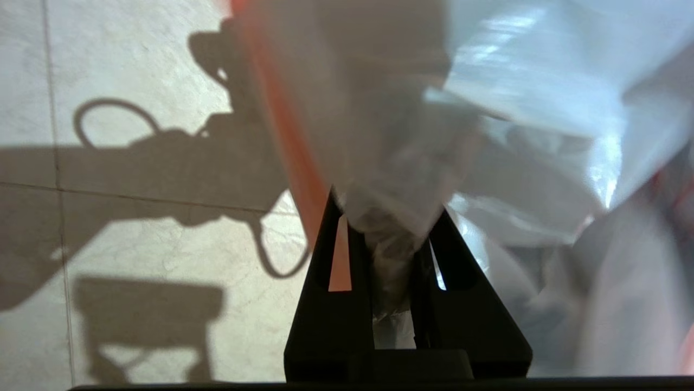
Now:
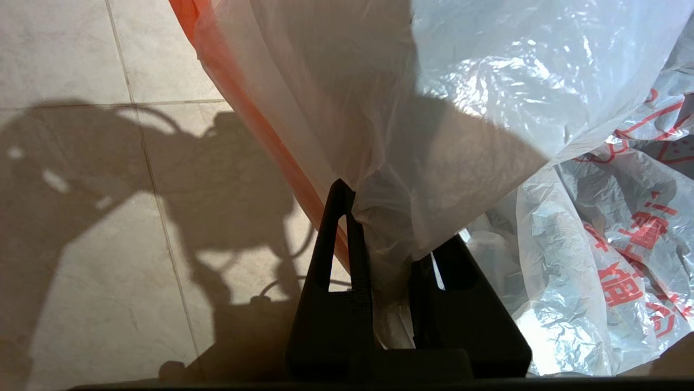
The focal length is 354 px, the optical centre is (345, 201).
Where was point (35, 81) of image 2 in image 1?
out of view
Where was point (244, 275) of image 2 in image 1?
[152, 374]
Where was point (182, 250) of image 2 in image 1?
[84, 342]
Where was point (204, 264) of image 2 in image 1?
[106, 358]
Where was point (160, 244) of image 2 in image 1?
[60, 333]
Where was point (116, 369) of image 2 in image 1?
out of view
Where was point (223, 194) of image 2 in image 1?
[143, 291]
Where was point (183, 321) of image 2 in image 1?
out of view
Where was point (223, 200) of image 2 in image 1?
[143, 296]
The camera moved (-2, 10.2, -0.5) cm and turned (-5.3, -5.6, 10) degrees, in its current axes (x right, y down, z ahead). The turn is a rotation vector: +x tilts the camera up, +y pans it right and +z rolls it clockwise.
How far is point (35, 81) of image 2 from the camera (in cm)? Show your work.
Match in image 1: out of view, so can't triangulate
Depth: about 34.4 cm
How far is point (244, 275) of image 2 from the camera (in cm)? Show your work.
Match in image 1: (152, 374)
Lens distortion: small
Corrected for the turn = (152, 374) rotated by (5.3, 5.6, -10) degrees = (228, 354)
Disparity in y = 354 - 275 = 79 px
Pixels from centre = 354 - 201 = 153 px
Depth = (focal length * move down - pixels from centre * move ahead) / disparity = (354 * 10.2 - 153 * (-0.5)) / 79 = (3610.8 - (-76.5)) / 79 = 3687.3 / 79 = 46.7 cm
